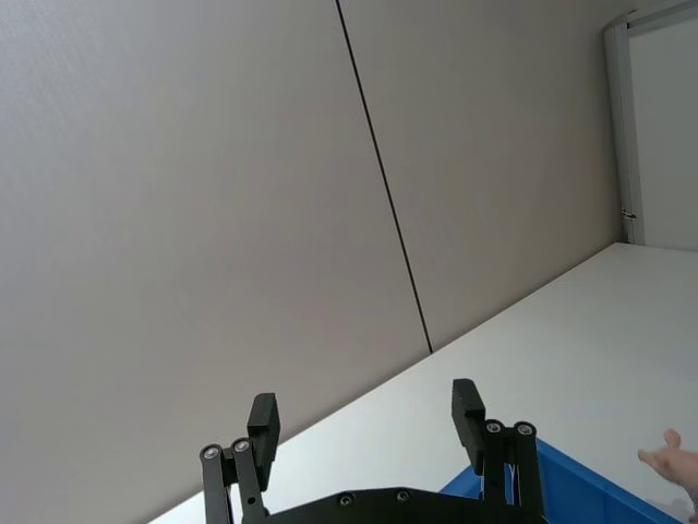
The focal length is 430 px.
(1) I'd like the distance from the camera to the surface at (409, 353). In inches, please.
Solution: roughly 23.2 inches
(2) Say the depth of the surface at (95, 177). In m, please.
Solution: roughly 0.392 meters
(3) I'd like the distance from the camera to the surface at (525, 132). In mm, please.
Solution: roughly 625 millimeters
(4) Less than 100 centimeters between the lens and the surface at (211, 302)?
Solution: yes
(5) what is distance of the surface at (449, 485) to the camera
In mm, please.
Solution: roughly 306 millimeters
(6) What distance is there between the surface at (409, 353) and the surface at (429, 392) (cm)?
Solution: roughly 7.8 centimeters
